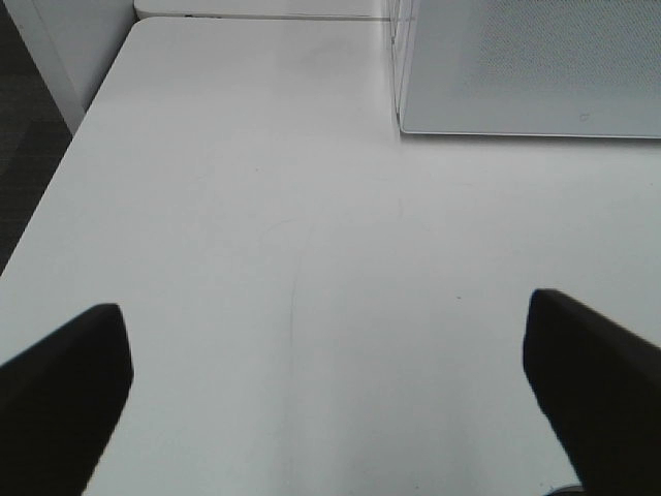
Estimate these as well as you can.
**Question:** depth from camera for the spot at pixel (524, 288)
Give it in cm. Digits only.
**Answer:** 42.1

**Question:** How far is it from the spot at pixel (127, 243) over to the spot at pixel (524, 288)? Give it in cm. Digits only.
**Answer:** 34.2

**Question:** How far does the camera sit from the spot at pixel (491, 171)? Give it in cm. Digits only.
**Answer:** 51.2

